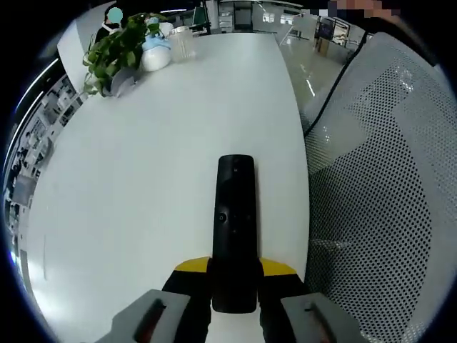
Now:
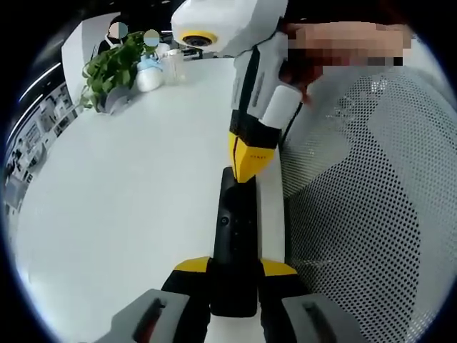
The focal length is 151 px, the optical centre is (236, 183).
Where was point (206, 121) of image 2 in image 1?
[222, 98]
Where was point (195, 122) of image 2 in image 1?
[210, 100]
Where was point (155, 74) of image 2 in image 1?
[162, 53]
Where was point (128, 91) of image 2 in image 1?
[135, 71]
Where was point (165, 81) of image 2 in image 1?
[173, 59]
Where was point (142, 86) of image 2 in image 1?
[149, 65]
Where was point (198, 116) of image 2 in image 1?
[214, 94]
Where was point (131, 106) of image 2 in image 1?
[138, 88]
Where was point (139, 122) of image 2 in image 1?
[149, 103]
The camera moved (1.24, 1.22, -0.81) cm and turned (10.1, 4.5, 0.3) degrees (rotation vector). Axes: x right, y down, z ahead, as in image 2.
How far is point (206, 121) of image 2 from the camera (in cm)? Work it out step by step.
Same point in image 1: (222, 98)
Lens distortion: too large to triangulate
Estimated depth ~ 26.5 cm
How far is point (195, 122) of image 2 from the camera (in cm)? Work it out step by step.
Same point in image 1: (210, 100)
Lens distortion: too large to triangulate
Estimated depth ~ 26.2 cm
